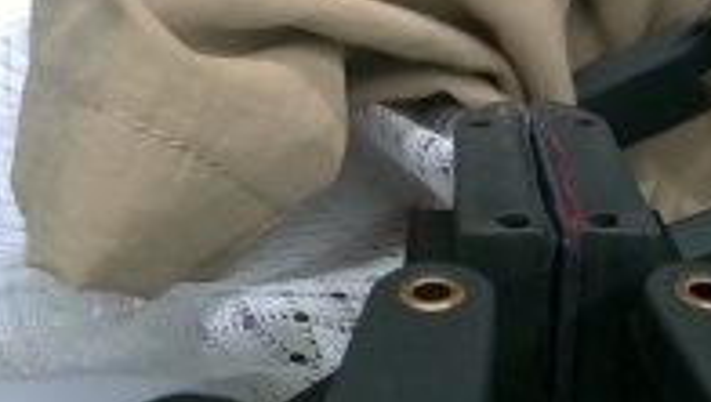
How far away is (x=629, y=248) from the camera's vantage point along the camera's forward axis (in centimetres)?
7.8

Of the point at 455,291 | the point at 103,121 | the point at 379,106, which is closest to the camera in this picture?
the point at 455,291

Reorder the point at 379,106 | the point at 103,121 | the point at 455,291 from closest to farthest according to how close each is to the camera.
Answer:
the point at 455,291, the point at 103,121, the point at 379,106

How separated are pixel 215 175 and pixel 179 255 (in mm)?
19

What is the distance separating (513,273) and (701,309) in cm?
1.8

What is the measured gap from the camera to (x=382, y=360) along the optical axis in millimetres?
63

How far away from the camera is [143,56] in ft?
0.337

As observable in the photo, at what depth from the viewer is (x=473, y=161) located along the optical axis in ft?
0.300

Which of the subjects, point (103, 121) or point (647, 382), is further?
point (103, 121)

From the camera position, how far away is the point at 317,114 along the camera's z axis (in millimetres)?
115

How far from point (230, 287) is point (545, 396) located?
74 millimetres

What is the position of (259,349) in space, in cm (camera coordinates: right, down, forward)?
(-1.6, 2.5, 14.0)

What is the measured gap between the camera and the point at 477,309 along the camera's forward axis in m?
0.067

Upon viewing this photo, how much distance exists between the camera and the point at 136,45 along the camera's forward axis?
0.102 metres

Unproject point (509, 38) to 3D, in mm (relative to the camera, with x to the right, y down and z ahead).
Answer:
(25, -26, 123)

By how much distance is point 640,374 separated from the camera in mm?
74

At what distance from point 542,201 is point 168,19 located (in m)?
0.055

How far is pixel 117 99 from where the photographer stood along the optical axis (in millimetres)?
106

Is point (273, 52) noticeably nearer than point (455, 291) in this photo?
No

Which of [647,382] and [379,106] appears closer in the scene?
[647,382]

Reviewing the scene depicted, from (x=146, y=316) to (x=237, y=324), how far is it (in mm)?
21

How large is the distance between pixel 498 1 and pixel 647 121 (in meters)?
0.061

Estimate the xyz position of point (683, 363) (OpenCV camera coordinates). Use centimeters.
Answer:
(2.6, 1.3, 6.1)
